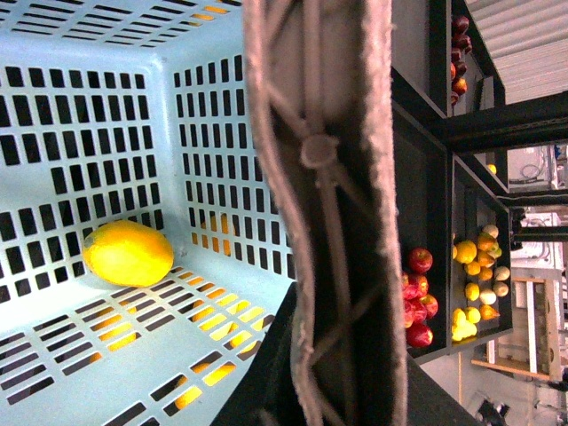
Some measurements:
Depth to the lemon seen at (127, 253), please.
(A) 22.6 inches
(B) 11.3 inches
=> (B)
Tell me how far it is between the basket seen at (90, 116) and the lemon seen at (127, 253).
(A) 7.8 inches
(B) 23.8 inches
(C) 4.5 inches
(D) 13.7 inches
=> (C)
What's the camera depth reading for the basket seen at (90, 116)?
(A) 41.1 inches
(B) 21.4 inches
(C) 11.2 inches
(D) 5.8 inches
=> (C)
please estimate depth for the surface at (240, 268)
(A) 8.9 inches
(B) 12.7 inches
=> (B)
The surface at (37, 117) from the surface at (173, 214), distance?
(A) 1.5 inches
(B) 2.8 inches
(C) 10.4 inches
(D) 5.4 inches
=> (D)
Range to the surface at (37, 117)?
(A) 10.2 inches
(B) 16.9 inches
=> (A)
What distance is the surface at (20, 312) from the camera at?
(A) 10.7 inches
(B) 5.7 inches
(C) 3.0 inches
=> (A)
